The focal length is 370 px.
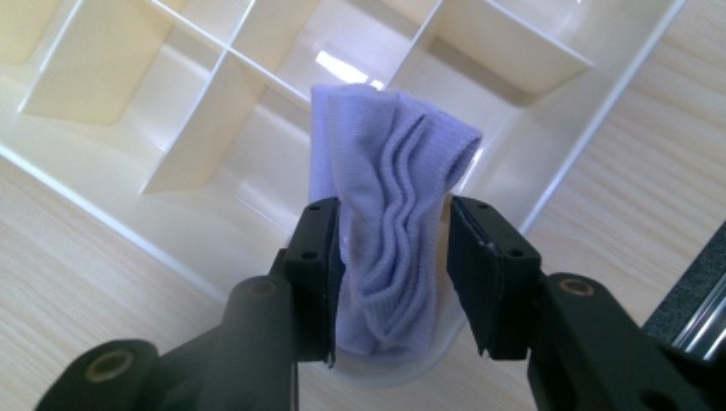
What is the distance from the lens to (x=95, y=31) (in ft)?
0.493

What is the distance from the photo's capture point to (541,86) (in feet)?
0.536

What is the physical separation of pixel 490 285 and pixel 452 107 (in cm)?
12.5

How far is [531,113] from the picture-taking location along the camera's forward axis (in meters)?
0.167

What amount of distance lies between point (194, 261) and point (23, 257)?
0.490 feet

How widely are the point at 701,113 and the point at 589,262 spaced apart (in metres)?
0.087

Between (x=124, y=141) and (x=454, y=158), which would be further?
(x=124, y=141)

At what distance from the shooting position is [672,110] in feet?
0.580

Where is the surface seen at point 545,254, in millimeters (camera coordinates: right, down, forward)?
(91, 24, 184)

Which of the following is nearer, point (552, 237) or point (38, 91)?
point (38, 91)

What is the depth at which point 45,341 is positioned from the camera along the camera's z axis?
198mm

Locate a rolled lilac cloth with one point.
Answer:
(389, 213)

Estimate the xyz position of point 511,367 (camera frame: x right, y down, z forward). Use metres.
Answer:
(0.074, 0.081, 0.184)

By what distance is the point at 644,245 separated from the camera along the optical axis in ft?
0.594

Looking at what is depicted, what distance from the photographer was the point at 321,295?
0.240 feet

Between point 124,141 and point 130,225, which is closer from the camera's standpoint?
point 130,225

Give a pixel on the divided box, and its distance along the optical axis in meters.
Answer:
[110, 88], 0.174 meters

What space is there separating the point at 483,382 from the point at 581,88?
0.467ft

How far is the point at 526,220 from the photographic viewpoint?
0.105m
